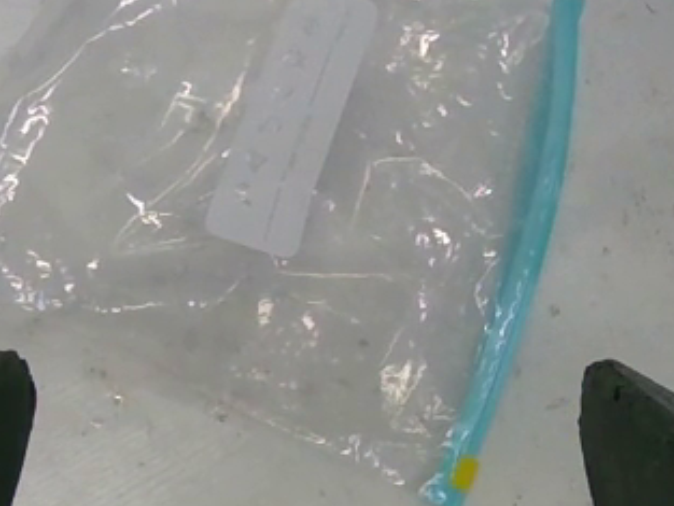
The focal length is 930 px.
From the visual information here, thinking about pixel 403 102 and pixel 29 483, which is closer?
pixel 29 483

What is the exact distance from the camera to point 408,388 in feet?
1.364

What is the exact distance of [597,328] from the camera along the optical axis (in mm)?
442

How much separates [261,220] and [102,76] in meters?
0.100

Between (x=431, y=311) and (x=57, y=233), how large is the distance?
6.70 inches

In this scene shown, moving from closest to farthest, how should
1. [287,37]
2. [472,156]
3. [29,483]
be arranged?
[29,483] → [287,37] → [472,156]

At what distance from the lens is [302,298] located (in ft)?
1.388

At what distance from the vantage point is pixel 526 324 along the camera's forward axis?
1.427 ft

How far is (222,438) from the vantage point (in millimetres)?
395

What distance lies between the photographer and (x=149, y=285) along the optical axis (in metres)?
0.404

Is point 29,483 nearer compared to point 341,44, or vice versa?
point 29,483

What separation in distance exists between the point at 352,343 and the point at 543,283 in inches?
3.90

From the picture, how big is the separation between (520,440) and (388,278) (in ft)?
0.308

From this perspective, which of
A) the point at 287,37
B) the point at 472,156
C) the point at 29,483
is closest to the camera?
the point at 29,483

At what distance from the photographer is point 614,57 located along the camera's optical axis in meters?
0.501

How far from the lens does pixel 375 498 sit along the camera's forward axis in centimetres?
39.6

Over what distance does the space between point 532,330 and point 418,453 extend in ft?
0.267

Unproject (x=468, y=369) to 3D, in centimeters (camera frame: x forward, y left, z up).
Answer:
(42.2, -6.0, -5.3)

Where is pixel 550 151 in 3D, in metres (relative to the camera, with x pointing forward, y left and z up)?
(0.440, -0.100, 0.047)

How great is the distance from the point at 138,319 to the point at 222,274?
41 millimetres

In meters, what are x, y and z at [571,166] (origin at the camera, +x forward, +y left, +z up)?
(0.471, -0.118, 0.043)

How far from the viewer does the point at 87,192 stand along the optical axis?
1.311 ft

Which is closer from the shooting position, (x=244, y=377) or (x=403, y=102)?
(x=244, y=377)
